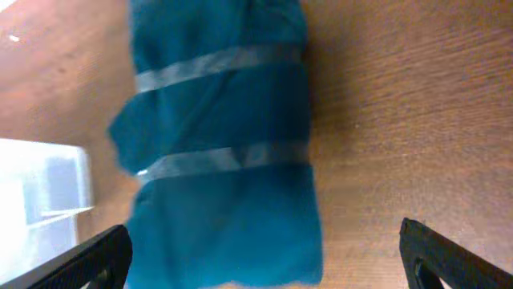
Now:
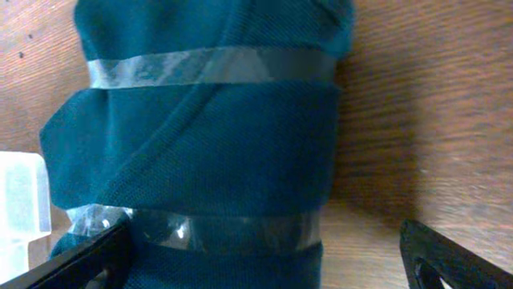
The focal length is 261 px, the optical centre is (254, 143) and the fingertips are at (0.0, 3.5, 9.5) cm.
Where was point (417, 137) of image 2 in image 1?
[351, 105]
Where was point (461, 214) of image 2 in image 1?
[379, 150]
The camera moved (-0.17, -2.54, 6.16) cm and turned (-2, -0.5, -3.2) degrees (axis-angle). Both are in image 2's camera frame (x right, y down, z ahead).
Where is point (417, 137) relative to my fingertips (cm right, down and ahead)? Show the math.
Same point in image 1: (351, 105)
Lens distortion: small
Without the rotation = (351, 105) rotated by (2, 0.5, 3.2) degrees = (356, 101)
Shift in x = 356 - 417 = -61 px
Pixels from centre = 356 - 254 = 102 px
Depth = (focal length * move right - pixels from centre * move ahead) / shift = (261 * (-0.17) - 102 * 6.16) / (-61) = (-44.37 - 628.32) / (-61) = -672.69 / (-61) = 11.0 cm
Right of the camera = (x - centre x) * depth / focal length = (417 - 254) * 11.0 / 261 = 6.9 cm
Down from the camera = (y - centre y) * depth / focal length = (137 - 143) * 11.0 / 261 = -0.3 cm
Offset = (right, down, depth) - fingertips = (6.9, -0.3, 11.0) - (0.0, 3.5, 9.5) = (6.9, -3.8, 1.5) cm
Between the fingers? no
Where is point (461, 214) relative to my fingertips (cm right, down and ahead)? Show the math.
Same point in image 1: (379, 150)
Lens distortion: small
Without the rotation = (379, 150) rotated by (2, 0.5, 3.2) degrees = (381, 148)
Shift in x = 381 - 461 = -80 px
Pixels from centre = 381 - 254 = 127 px
Depth = (focal length * move right - pixels from centre * move ahead) / shift = (261 * (-0.17) - 127 * 6.16) / (-80) = (-44.37 - 782.32) / (-80) = -826.69 / (-80) = 10.3 cm
Right of the camera = (x - centre x) * depth / focal length = (461 - 254) * 10.3 / 261 = 8.2 cm
Down from the camera = (y - centre y) * depth / focal length = (214 - 143) * 10.3 / 261 = 2.8 cm
Offset = (right, down, depth) - fingertips = (8.2, 2.8, 10.3) - (0.0, 3.5, 9.5) = (8.2, -0.7, 0.8) cm
Between the fingers? no
